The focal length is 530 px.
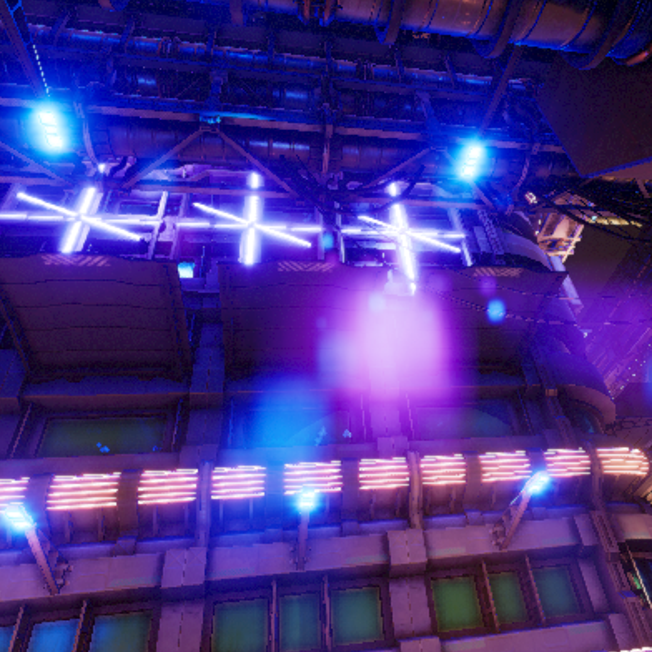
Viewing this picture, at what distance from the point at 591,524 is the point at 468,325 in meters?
6.12

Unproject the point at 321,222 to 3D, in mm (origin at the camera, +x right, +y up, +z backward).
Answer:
(-48, 3932, -19699)

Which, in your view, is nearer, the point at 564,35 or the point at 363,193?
the point at 564,35

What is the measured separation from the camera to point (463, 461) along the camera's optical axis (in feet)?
46.4

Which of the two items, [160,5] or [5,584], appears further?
[160,5]

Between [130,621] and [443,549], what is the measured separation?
7067mm

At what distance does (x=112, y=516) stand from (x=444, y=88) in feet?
43.2

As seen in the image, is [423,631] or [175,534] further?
[175,534]

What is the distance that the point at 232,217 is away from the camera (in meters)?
19.3

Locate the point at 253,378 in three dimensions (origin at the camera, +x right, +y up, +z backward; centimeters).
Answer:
(-194, -141, -1597)

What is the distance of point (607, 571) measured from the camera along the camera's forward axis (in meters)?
13.1

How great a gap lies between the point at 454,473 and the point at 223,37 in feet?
43.3

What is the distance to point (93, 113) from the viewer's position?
37.9 ft

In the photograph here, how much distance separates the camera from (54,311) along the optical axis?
1401 cm

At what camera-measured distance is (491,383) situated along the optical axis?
53.7 ft

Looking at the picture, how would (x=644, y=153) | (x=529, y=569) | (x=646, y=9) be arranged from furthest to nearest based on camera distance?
(x=529, y=569)
(x=644, y=153)
(x=646, y=9)

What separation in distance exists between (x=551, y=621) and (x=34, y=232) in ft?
62.6

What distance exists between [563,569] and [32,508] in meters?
12.7

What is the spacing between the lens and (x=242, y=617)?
42.7ft

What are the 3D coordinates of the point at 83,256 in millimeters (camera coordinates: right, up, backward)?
(-5202, 1602, -12478)

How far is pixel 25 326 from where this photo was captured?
47.2 ft

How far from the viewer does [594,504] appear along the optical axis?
14.2m

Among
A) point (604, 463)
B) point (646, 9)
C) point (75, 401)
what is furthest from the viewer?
point (75, 401)
